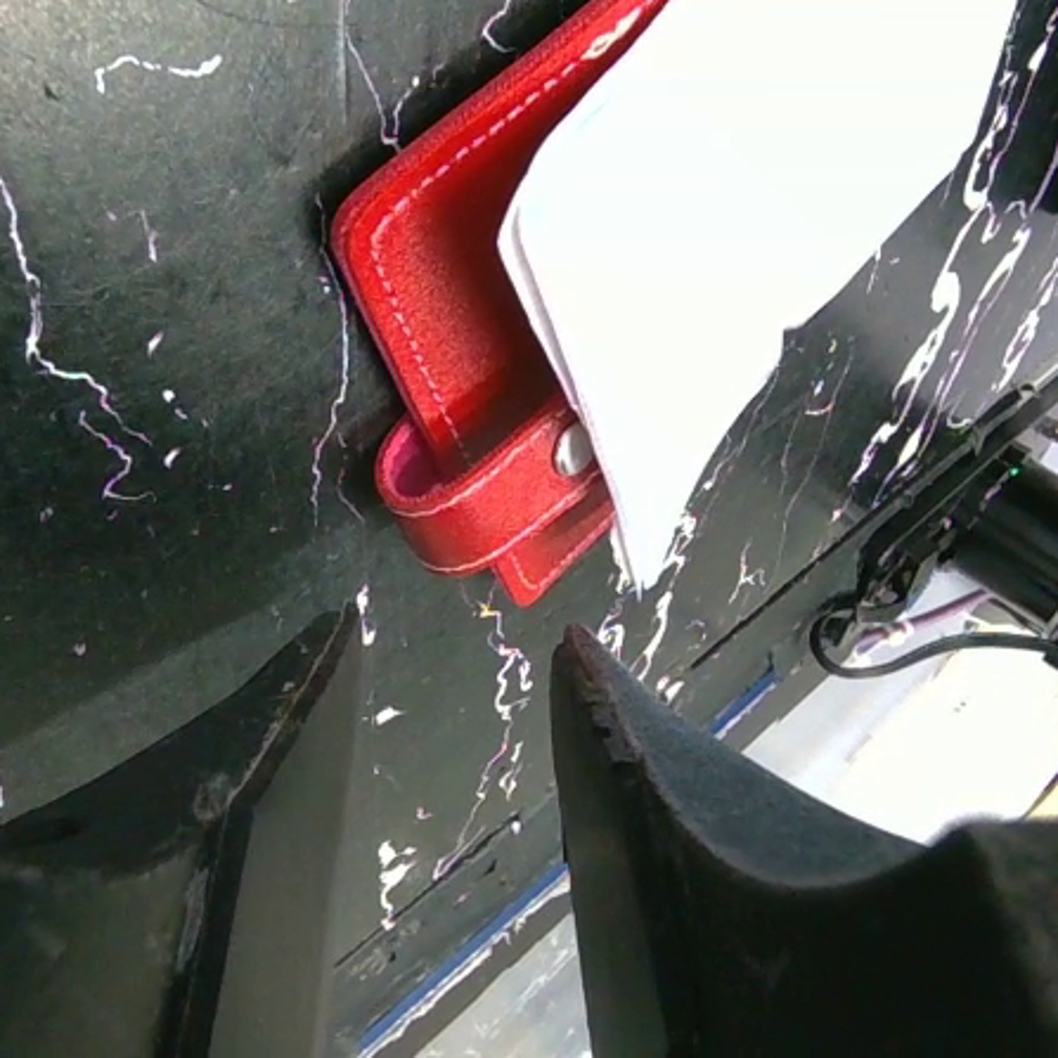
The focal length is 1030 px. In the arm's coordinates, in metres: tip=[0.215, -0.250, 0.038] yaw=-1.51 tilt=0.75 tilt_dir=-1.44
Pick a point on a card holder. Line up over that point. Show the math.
Card holder: pixel (493, 495)
Spot straight below the gripper: (351, 535)
Error right in the image ≈ 0.016 m
Error up in the image ≈ 0.010 m
Image right, in the arm's axes = (cos(yaw), sin(yaw)) = (cos(-1.51), sin(-1.51)) = (0.061, -0.998)
Image up, in the arm's axes = (-sin(yaw), cos(yaw)) = (0.998, 0.061)
Move = error right × image right + error up × image up = 0.016 × (0.061, -0.998) + 0.010 × (0.998, 0.061) = (0.011, -0.015) m
Goal = tip + move = (0.215, -0.250) + (0.011, -0.015) = (0.226, -0.265) m
Distance to move = √(0.011² + (-0.015)²) = 0.019 m
Lined up to begin with (within 0.02 m)? 0.019 < 0.02, so yes
